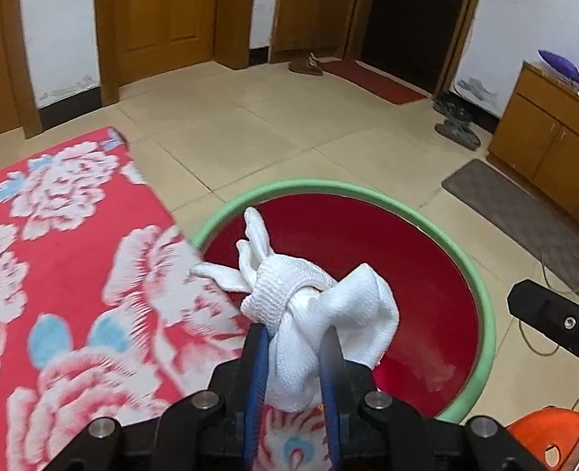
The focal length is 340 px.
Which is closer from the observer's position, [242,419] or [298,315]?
[242,419]

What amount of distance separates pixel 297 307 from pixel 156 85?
6.670 ft

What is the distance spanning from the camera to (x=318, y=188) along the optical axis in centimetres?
31.8

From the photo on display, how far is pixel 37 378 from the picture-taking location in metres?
0.145

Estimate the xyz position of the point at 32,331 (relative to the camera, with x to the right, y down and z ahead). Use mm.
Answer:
(-161, 58, 165)

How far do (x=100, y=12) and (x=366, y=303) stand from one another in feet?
5.888

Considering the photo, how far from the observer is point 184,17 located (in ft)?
5.786

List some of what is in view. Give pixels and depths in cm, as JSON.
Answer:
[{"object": "knotted white cloth", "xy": [319, 301], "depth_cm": 11.4}, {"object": "red floral cloth", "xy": [51, 323], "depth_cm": 17.1}, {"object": "bin", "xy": [480, 301], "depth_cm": 23.4}]

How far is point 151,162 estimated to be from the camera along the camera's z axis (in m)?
1.229

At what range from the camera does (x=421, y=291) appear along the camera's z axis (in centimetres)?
32.4

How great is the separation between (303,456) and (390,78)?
2662 mm

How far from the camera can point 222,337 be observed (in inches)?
7.29

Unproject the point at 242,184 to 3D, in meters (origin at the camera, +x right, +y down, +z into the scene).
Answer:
(-0.164, -0.176, 1.183)

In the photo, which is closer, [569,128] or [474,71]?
[569,128]

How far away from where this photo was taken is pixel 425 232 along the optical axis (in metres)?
0.299

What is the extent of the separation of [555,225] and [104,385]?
1.773m

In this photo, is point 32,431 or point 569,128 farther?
point 569,128

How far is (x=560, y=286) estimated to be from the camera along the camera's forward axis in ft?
3.315
